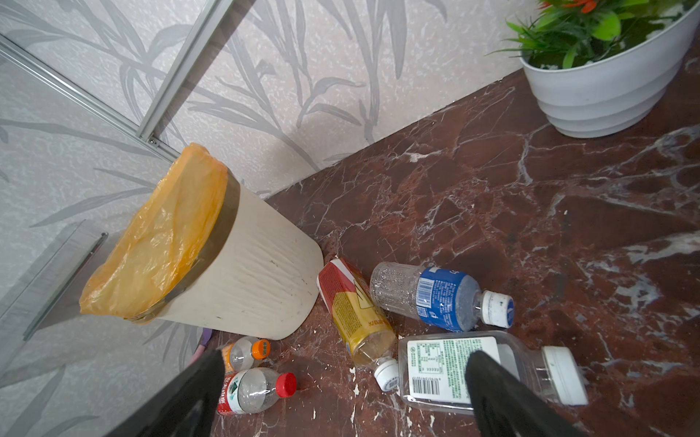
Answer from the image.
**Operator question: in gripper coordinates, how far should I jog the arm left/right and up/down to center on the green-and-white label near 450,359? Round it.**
12cm to the right / 15cm down

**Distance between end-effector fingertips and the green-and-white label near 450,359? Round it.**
21cm

